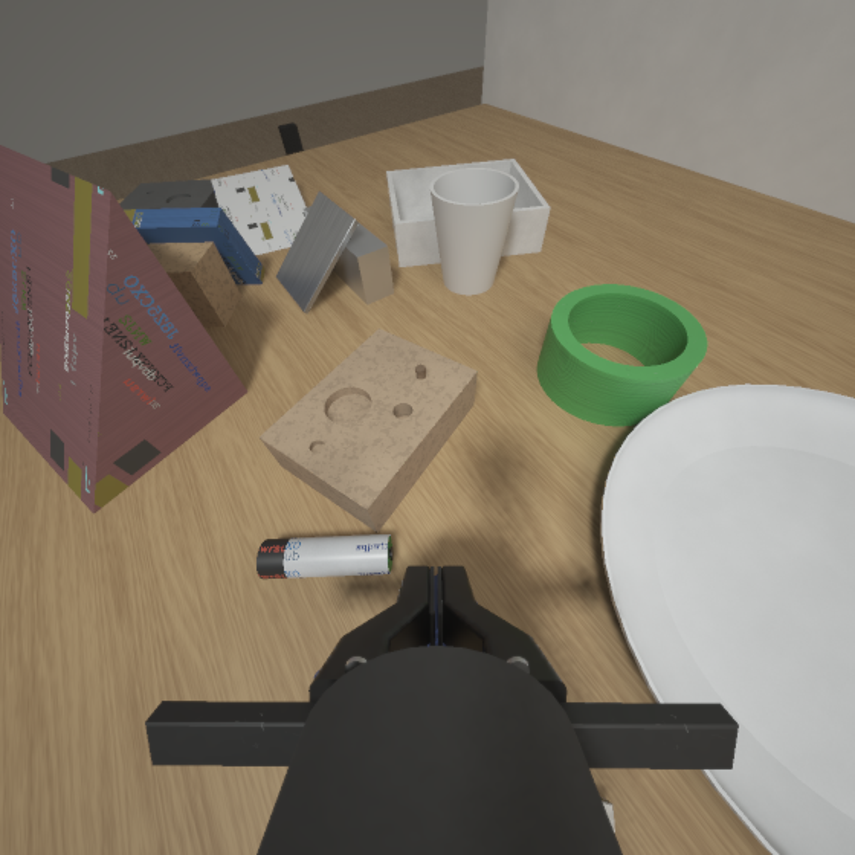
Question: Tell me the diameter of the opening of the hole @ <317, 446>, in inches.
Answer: about 0.3 inches

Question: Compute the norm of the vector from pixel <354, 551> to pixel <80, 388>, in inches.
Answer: about 7.6 inches

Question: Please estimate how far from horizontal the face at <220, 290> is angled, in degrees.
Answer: about 90 deg

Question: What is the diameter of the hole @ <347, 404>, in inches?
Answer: about 1.2 inches

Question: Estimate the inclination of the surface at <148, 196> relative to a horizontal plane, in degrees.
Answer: about 0 deg

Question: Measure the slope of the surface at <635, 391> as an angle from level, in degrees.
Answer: about 90 deg

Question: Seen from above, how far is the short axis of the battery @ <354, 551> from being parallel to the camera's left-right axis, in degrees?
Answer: about 88 deg

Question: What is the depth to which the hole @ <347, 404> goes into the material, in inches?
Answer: about 0.3 inches

